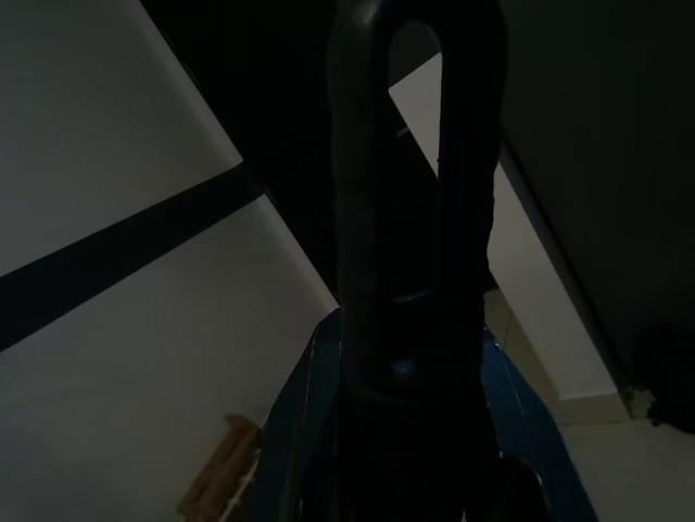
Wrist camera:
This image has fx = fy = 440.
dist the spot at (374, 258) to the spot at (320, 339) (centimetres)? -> ~2.8 centimetres
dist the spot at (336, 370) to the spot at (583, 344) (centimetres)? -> ~114.3 centimetres
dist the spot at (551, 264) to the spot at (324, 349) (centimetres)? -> ~103.6 centimetres
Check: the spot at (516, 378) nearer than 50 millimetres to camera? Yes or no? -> no
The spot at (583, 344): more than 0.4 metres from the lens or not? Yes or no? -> yes
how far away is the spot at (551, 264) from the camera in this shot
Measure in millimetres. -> ~1007 millimetres
